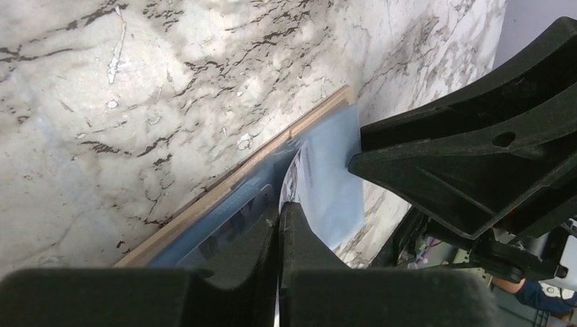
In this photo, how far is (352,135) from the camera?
0.654 ft

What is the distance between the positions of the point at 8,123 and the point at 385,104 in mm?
219

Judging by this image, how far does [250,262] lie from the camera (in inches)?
3.21

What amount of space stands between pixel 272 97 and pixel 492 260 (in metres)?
0.348

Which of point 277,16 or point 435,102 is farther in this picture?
point 435,102

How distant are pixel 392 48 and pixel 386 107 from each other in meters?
0.043

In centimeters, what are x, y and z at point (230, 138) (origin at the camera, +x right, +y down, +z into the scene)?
(-2.4, -1.0, 13.8)

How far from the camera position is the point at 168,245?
12.6 cm

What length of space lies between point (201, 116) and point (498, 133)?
13.0cm

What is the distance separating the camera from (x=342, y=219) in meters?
0.219

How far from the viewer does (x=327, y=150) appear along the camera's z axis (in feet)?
0.615

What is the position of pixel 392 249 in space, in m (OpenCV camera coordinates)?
(0.119, 0.099, 0.382)

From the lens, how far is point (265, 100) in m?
0.147

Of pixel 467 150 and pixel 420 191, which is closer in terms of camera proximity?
pixel 467 150

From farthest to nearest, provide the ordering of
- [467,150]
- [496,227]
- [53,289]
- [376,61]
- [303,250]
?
[376,61] → [496,227] → [467,150] → [303,250] → [53,289]

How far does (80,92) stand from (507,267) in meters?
0.417

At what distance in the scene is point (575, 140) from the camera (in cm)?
13.4

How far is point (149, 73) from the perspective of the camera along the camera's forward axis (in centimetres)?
10.4

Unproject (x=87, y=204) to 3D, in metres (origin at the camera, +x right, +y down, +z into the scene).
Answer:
(-0.060, 0.012, 0.101)

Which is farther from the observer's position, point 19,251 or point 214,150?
point 214,150

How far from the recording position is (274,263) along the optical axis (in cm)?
8.1

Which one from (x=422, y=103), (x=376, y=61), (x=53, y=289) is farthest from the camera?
(x=422, y=103)
